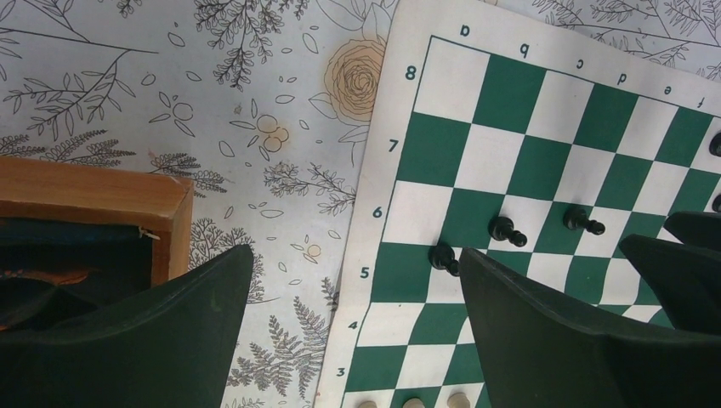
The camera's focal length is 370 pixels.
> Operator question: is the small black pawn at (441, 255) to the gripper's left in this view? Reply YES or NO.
NO.
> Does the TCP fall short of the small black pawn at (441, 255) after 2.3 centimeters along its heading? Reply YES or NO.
YES.
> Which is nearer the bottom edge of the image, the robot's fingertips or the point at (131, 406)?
The point at (131, 406).
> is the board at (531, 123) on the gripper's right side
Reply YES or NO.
YES.
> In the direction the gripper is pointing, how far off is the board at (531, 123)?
9.2 centimeters.
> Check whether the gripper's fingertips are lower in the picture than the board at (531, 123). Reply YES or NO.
YES.
